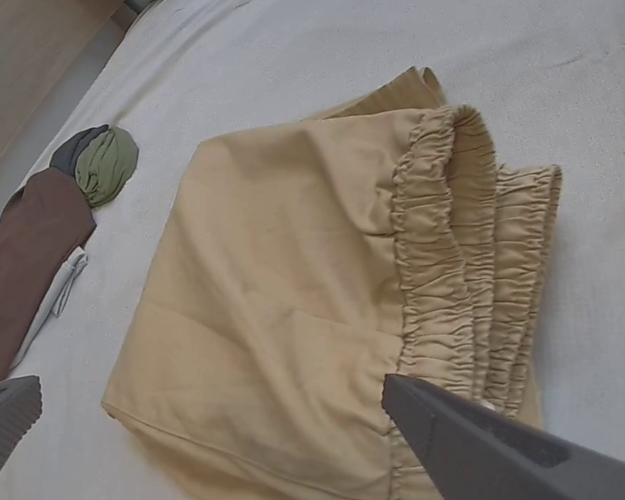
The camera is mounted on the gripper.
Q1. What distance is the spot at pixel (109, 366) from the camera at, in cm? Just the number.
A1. 27.6

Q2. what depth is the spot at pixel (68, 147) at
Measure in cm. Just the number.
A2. 50.6

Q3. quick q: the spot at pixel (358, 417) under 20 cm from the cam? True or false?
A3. true

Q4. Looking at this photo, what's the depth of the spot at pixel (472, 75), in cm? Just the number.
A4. 23.0

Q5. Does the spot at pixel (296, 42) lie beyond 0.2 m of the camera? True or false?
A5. true

